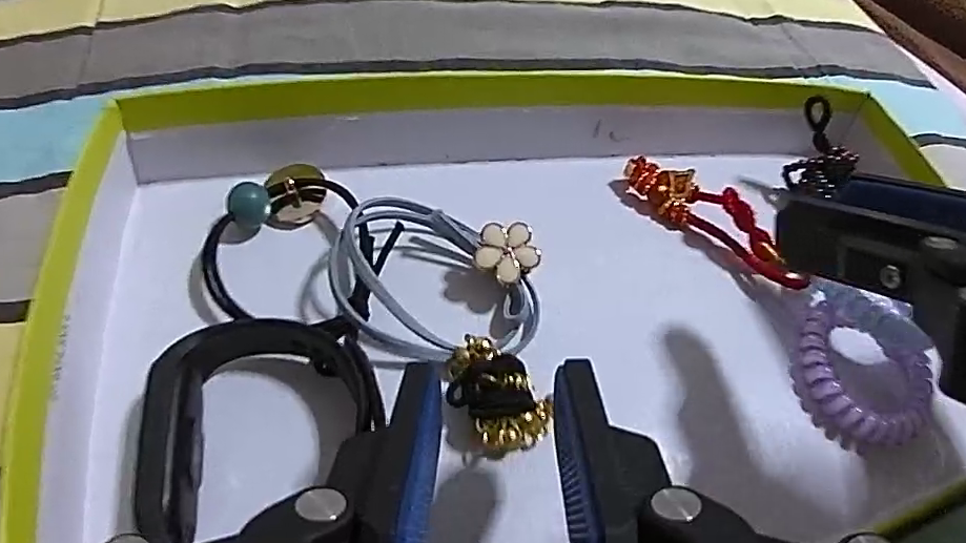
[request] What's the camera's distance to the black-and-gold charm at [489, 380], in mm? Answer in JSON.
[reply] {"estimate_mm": 142}
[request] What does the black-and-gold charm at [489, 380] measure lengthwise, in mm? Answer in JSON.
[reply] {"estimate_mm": 28}
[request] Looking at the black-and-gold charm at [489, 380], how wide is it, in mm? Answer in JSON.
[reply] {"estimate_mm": 16}
